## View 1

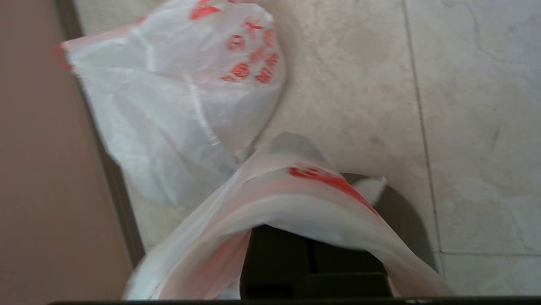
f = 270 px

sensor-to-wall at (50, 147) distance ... 51.1 cm.
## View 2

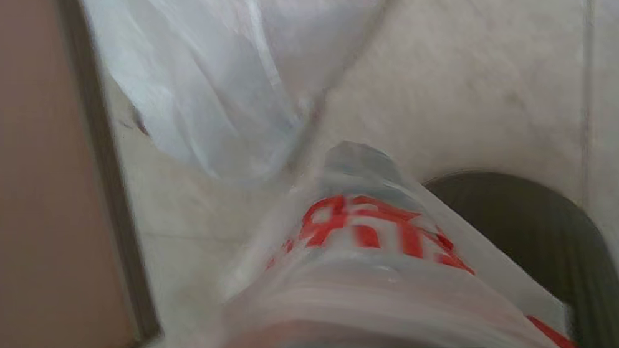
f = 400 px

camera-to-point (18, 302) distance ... 51.1 cm.
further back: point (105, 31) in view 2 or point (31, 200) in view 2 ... Point (31, 200) in view 2.
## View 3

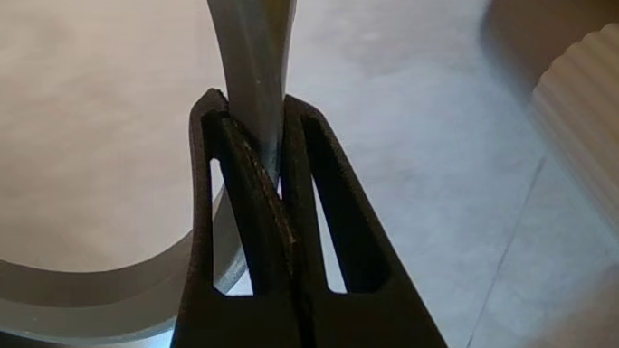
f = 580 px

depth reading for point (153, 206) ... 54.0 cm.
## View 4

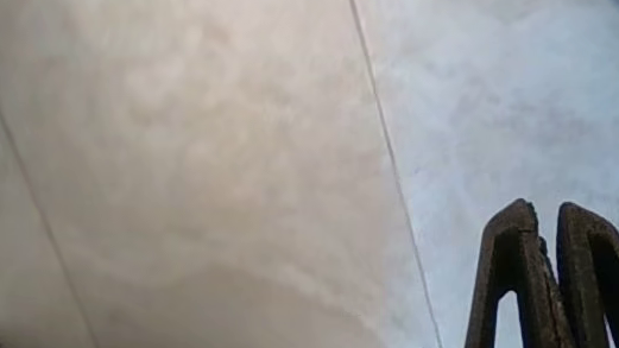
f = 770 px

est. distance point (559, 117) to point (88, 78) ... 41.3 cm.
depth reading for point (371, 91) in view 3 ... 49.2 cm.
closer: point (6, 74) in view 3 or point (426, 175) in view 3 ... Point (6, 74) in view 3.
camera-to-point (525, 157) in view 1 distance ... 29.7 cm.
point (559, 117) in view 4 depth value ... 70.2 cm.
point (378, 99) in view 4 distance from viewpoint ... 70.4 cm.
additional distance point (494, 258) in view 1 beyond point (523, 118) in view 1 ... 4.7 cm.
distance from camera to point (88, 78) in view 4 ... 70.8 cm.
